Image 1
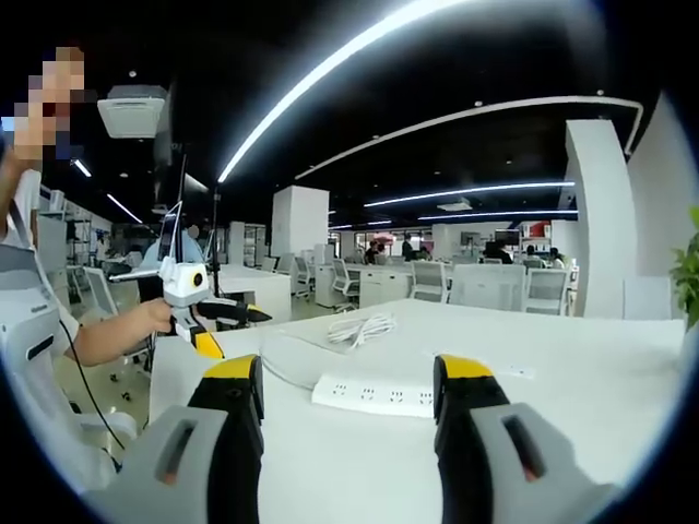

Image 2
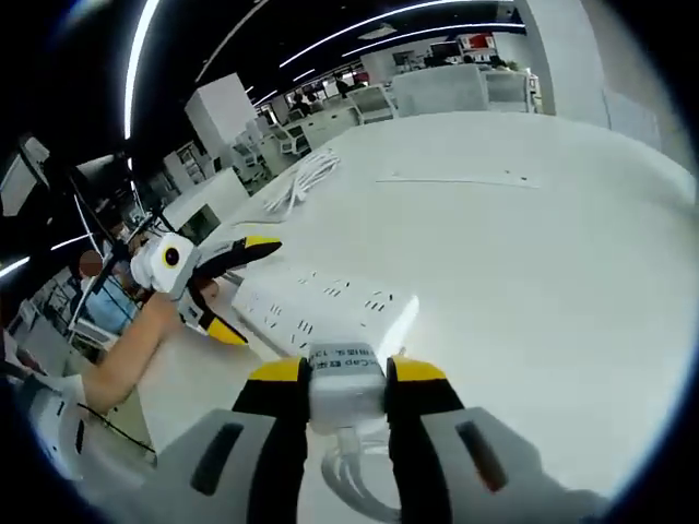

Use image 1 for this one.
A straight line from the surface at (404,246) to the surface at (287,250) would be 8.2 ft long.
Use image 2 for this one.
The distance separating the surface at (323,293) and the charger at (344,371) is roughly 0.4 ft.
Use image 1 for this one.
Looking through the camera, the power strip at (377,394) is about 1.0 ft away.
